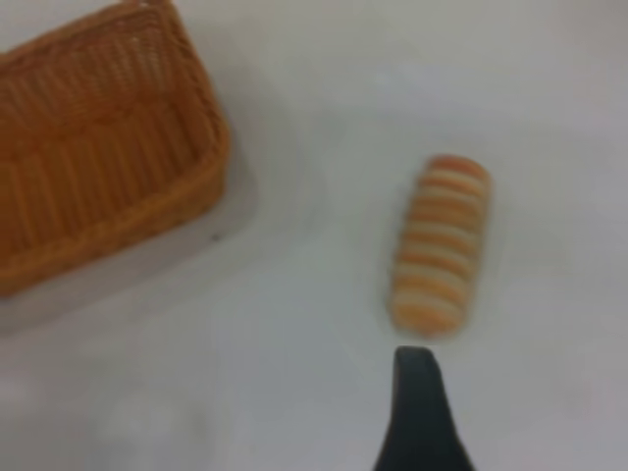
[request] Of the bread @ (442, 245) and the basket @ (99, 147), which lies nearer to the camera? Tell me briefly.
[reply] Closer: the bread
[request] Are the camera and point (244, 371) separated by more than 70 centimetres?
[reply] no
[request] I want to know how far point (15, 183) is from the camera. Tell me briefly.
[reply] About 54.7 centimetres.
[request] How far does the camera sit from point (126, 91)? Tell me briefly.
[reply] Roughly 53.9 centimetres.
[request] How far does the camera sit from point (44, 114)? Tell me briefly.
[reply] Close to 52.7 centimetres.
